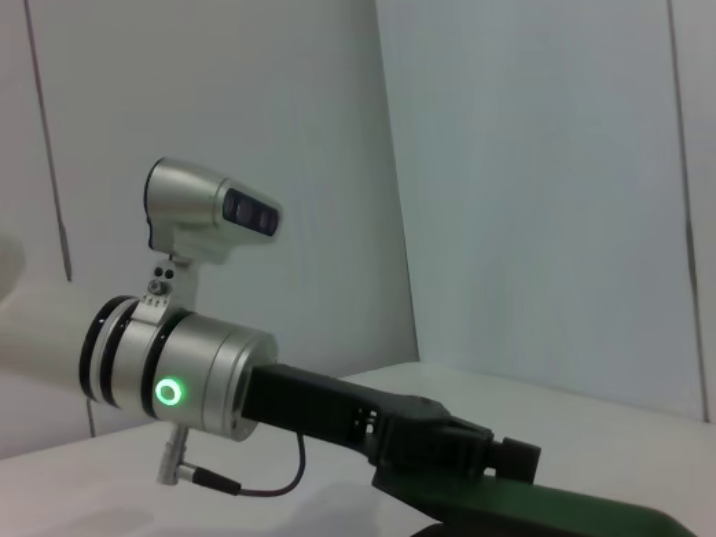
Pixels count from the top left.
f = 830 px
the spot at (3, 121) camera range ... 0.737 m
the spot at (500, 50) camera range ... 0.734 m
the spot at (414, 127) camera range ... 0.874 m
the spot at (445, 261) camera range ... 0.860 m
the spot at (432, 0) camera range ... 0.811 m
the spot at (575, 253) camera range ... 0.692 m
